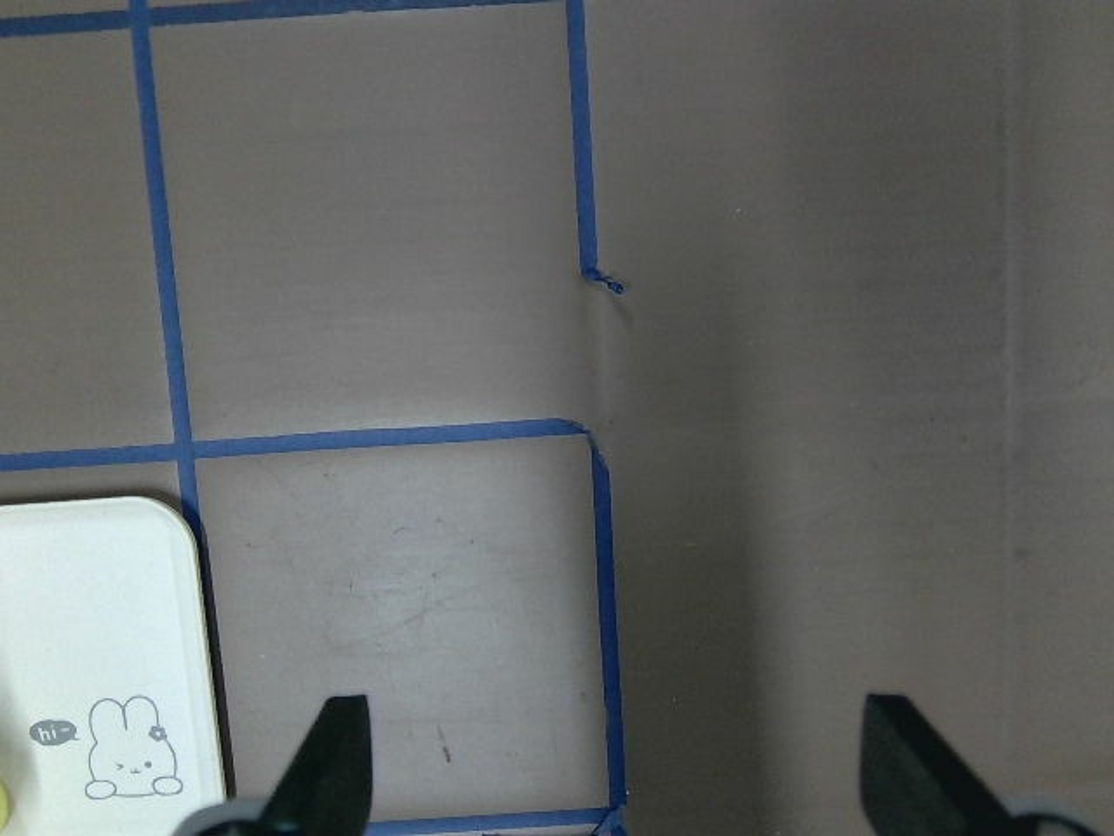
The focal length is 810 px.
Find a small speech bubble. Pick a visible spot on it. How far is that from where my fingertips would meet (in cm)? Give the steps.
Where the fingertips would meet: at (623, 711), depth ≈ 16.0 cm
Small speech bubble: at (53, 732), depth ≈ 48.3 cm
Ahead = object depth - fingertip depth = 48.3 - 16.0 = 32.3 cm
Right of the fingertips ≈ -31.8 cm
Down from the fingertips ≈ 12.9 cm
Distance = √(ahead² + right² + down²) = √(32.3² + (-31.8)² + 12.9²) = 47.1 cm
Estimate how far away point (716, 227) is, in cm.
45.8
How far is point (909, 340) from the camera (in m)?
0.466
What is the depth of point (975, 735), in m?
0.490
